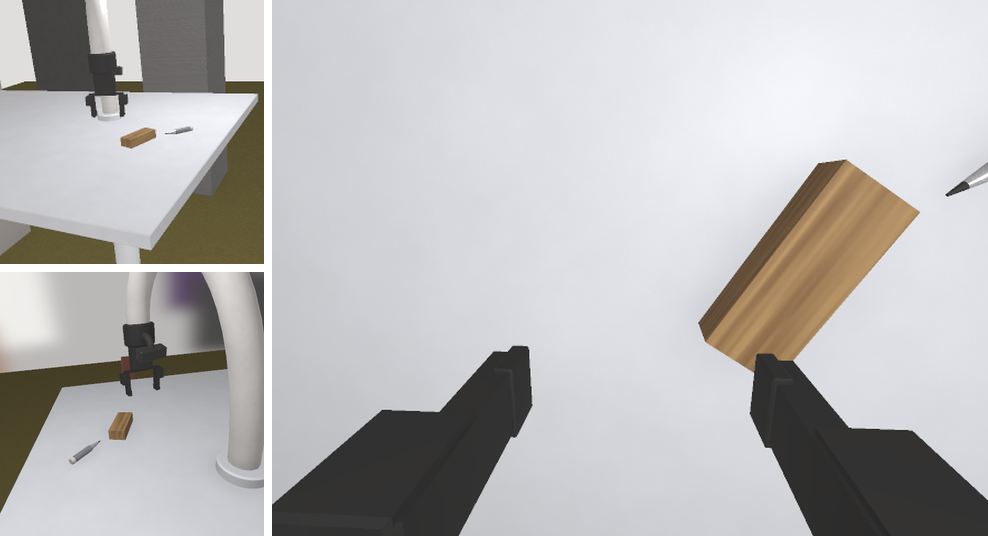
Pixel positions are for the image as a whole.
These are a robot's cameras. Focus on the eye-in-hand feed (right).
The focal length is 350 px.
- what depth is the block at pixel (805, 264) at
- It's 15 centimetres away.
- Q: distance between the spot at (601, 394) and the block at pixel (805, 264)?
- Around 13 centimetres.
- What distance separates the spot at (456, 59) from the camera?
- Roughly 16 centimetres.
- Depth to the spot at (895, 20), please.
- The spot at (895, 20) sits about 15 centimetres away.
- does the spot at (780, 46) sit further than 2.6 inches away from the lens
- Yes.
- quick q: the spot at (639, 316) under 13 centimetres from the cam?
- No.
